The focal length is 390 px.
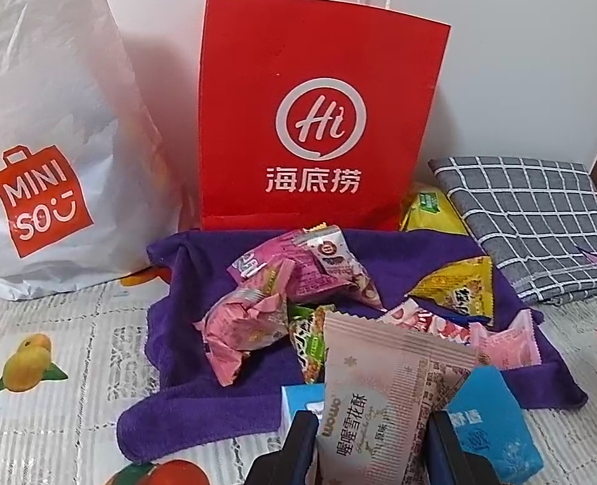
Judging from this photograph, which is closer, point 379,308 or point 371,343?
point 371,343

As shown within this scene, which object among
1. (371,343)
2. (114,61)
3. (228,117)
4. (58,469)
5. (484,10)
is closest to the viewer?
(371,343)

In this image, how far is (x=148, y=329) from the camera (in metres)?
0.294

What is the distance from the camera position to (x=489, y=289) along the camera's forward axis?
34.1cm

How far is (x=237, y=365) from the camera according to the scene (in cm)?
27.1

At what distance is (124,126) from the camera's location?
30.5 cm

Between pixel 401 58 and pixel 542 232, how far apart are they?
12.57 inches

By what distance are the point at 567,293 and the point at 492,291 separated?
0.128 meters

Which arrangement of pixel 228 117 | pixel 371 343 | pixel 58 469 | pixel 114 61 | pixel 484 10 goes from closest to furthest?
pixel 371 343, pixel 58 469, pixel 114 61, pixel 228 117, pixel 484 10

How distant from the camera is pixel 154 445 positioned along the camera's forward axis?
0.735 ft

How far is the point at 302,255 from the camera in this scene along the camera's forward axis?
0.324 metres

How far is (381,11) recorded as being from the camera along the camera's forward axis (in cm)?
30.7

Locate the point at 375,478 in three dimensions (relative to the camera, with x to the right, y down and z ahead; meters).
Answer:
(0.019, 0.062, 0.088)

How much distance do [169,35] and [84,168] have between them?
184mm

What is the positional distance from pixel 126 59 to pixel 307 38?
165 mm

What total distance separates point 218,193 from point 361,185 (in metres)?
0.147

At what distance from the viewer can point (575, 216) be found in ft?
1.673

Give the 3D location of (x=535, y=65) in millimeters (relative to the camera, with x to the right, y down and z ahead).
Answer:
(329, -288, 464)

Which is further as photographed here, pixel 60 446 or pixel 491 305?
pixel 491 305

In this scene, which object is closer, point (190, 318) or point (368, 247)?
point (190, 318)

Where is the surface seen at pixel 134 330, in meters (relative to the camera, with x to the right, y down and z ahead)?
(-0.150, 0.071, 0.323)

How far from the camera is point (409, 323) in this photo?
32.8cm

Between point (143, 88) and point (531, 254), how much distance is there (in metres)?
0.505
